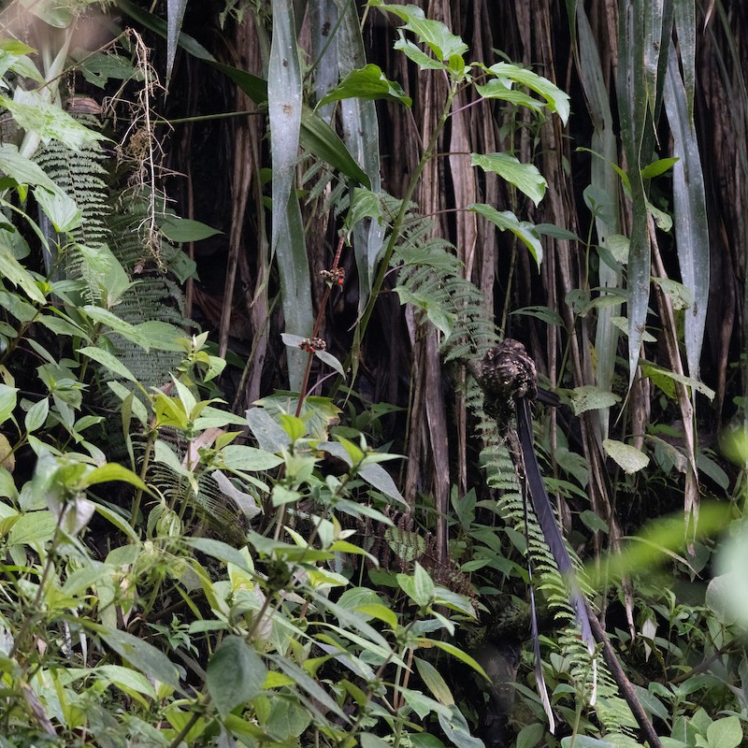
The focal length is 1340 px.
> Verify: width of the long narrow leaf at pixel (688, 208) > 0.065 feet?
yep
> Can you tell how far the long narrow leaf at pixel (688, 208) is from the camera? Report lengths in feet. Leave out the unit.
6.5
